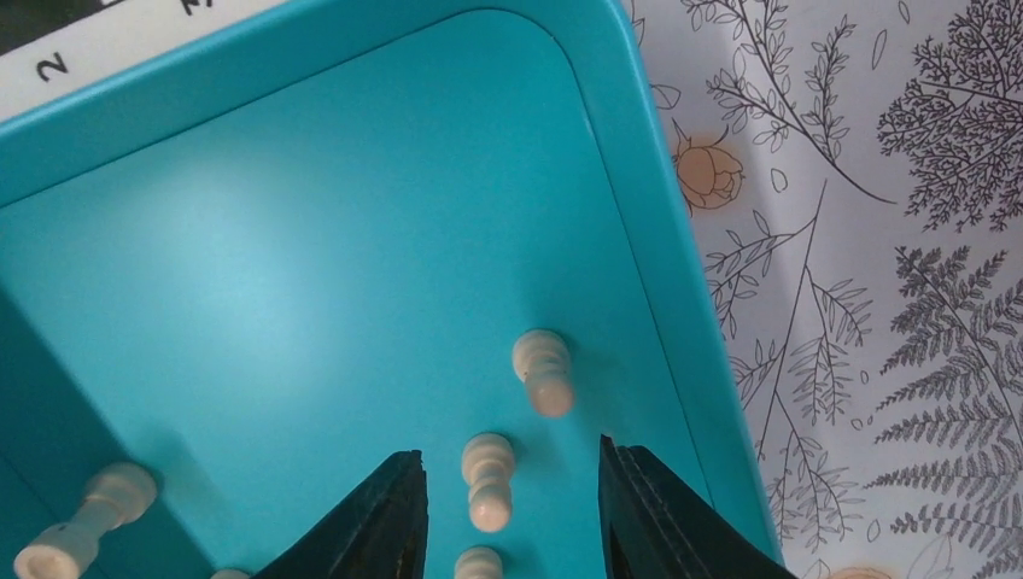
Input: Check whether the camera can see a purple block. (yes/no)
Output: no
